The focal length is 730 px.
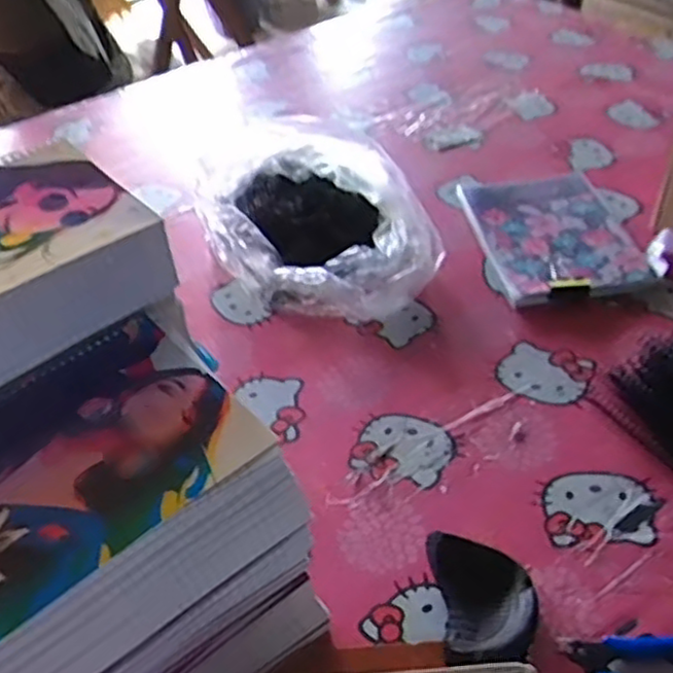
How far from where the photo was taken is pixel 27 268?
433 mm

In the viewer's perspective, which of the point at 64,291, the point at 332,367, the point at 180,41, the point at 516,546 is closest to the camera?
the point at 64,291

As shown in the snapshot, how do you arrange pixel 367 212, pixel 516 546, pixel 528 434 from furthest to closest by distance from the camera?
pixel 367 212, pixel 528 434, pixel 516 546

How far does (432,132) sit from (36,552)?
2.750 feet

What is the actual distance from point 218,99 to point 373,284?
1.993 feet

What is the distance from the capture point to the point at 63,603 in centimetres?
34.7

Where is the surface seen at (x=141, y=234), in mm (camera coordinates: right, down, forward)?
(-124, -65, 461)

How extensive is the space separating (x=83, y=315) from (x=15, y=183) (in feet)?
0.384

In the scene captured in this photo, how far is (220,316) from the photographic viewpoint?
758mm

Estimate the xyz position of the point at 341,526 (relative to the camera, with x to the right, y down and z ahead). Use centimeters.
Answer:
(0.4, 14.9, 56.9)

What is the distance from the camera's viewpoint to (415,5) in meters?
1.408

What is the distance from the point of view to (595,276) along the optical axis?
757mm

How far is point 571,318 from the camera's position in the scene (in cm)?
72.2

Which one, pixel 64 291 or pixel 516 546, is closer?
pixel 64 291

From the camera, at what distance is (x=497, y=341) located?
2.338 ft

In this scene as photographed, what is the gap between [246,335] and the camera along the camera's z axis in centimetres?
72.8

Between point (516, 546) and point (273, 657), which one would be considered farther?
point (516, 546)

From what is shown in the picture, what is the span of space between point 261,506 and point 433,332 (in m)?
0.353

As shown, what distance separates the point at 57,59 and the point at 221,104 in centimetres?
64.1

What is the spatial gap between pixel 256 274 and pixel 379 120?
1.412 ft

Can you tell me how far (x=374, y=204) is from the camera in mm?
803

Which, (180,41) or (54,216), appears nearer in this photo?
(54,216)

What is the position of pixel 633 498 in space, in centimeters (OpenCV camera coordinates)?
(23.2, 12.6, 57.1)
